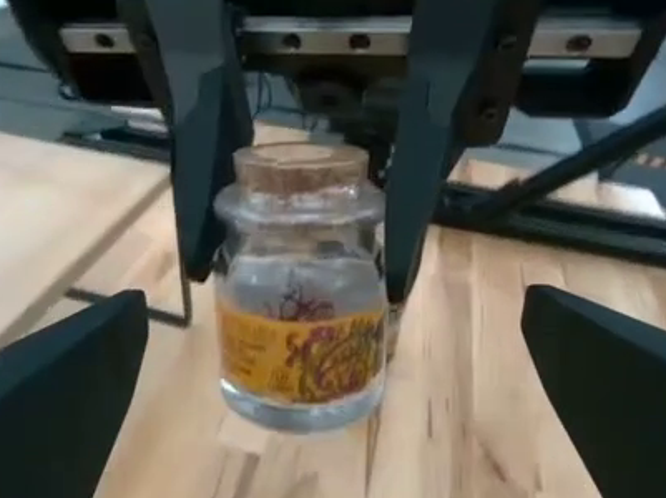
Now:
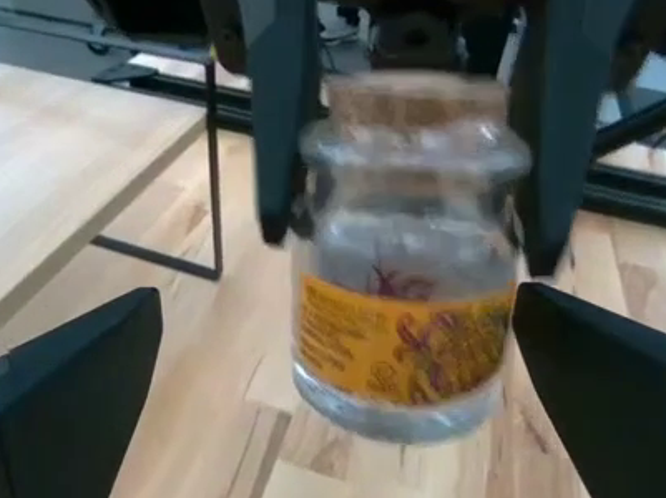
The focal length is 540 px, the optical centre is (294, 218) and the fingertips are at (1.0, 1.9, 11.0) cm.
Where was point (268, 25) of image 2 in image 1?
[192, 107]
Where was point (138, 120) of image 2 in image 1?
[106, 178]
